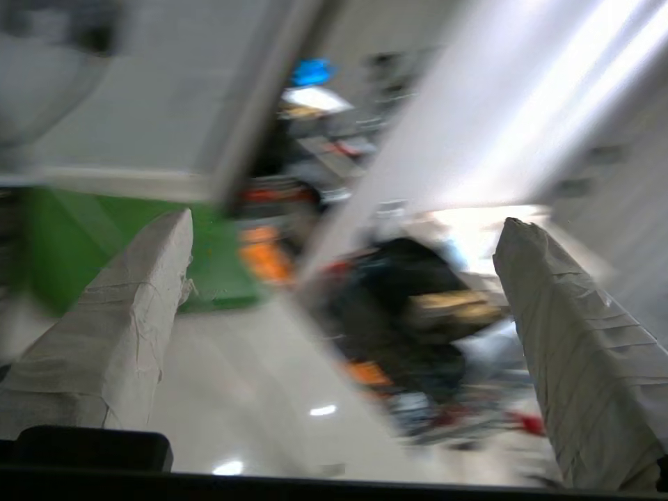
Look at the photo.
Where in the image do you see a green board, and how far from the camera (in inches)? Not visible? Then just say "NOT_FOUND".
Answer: (92, 243), 27 inches
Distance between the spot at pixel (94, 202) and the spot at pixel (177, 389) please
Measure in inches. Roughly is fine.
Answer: Roughly 14 inches
